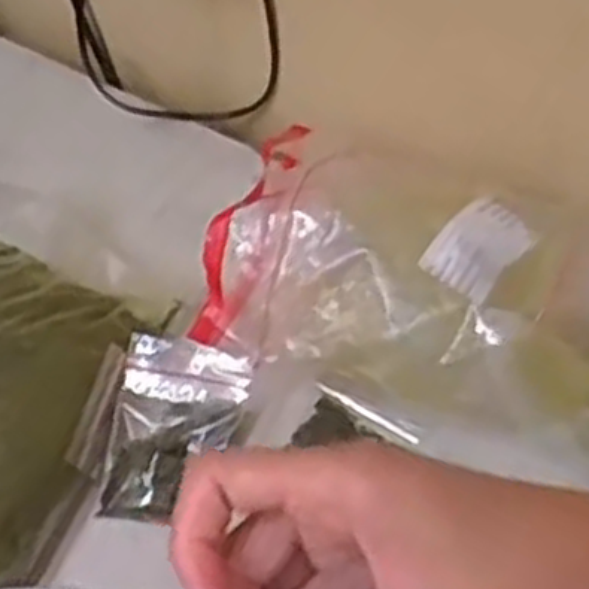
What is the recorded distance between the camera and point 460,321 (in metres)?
0.569

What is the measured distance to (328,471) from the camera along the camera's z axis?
28.7 centimetres

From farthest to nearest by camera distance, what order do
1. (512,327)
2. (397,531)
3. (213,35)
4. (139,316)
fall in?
(213,35), (139,316), (512,327), (397,531)

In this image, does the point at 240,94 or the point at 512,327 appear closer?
the point at 512,327

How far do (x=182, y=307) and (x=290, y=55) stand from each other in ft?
0.619

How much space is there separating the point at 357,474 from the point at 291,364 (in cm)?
32.8

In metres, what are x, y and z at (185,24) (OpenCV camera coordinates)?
(-0.074, -0.183, 0.746)

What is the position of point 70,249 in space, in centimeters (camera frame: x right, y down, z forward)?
(-13.7, -2.7, 67.6)

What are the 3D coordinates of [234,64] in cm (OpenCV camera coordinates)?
(-4.1, -15.7, 75.2)

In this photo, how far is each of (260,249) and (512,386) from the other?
0.151m

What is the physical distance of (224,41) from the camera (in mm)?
741

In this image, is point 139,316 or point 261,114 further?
point 261,114

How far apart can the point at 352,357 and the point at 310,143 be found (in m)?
0.154

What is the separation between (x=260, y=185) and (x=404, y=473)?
339 mm

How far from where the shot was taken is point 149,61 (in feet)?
2.597

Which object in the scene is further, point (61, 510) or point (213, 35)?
point (213, 35)

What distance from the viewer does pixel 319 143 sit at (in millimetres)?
687

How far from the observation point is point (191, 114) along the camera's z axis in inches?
31.20

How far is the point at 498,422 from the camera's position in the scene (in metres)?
0.587

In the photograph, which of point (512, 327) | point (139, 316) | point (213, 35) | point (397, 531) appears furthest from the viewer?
point (213, 35)

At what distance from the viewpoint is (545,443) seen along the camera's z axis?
0.585m

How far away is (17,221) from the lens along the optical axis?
670 millimetres

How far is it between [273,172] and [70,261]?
14.3 cm
